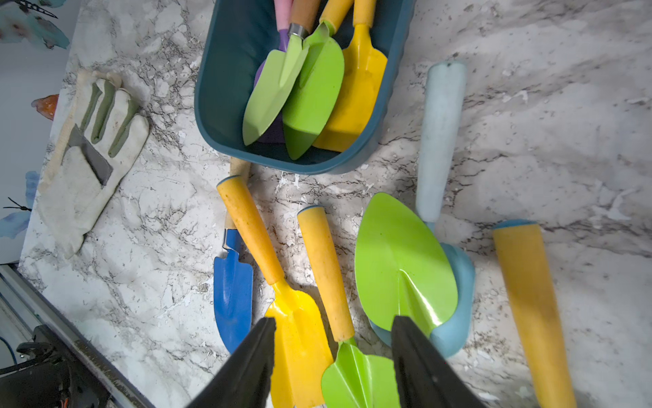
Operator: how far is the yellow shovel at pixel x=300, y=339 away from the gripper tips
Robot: 14 centimetres.
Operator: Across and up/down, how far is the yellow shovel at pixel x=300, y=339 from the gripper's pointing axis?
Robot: 3 centimetres to the left, 11 centimetres down.
